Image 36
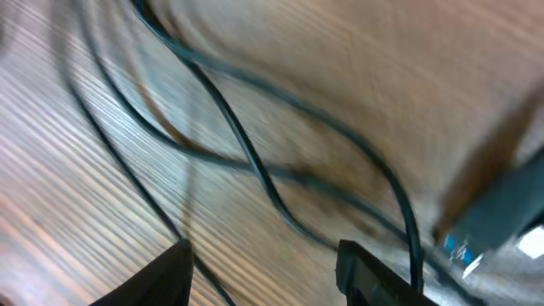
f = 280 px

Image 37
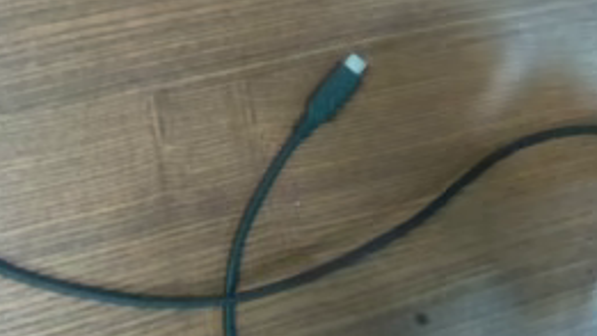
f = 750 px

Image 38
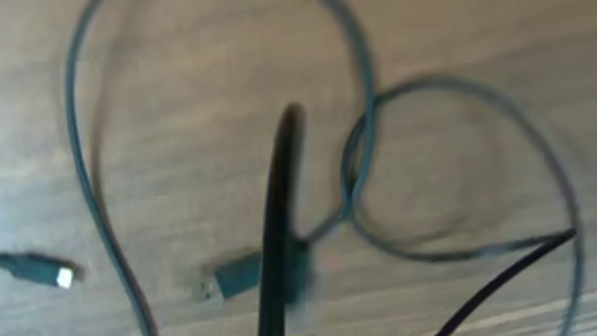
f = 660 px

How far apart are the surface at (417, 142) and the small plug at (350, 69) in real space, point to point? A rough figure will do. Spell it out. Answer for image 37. forty-four millimetres
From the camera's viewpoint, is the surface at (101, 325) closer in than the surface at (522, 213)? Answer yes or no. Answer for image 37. yes
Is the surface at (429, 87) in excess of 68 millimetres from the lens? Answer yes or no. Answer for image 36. yes
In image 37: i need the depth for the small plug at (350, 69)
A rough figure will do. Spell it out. two hundred ninety-eight millimetres
